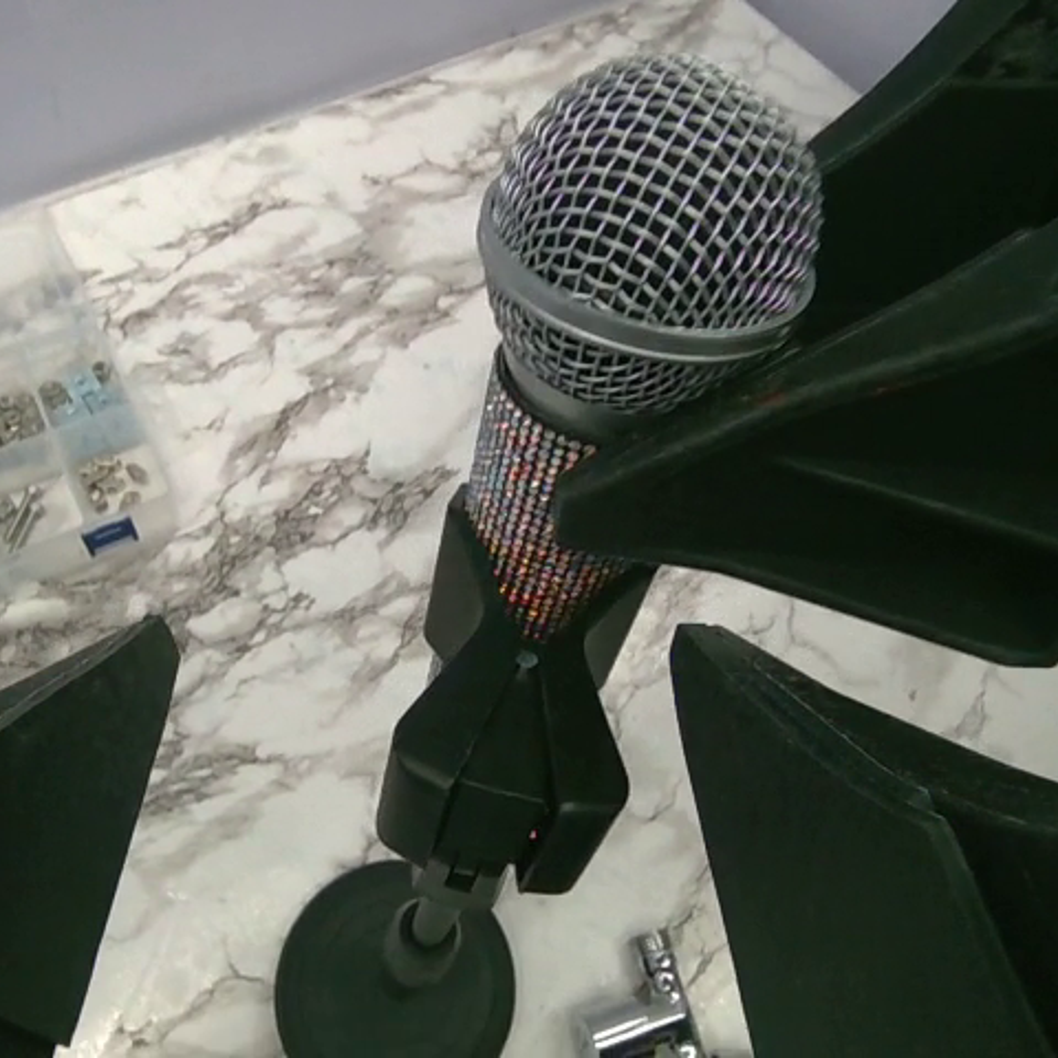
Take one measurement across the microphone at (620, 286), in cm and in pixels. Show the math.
Actual span ≈ 8.4 cm
Opposite edges: (465, 499), (759, 97)
Span in pixels = √((759 - 465)² + (499 - 97)²) = 498 px
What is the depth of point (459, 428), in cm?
55.2
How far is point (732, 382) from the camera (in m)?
0.127
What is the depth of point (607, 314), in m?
0.116
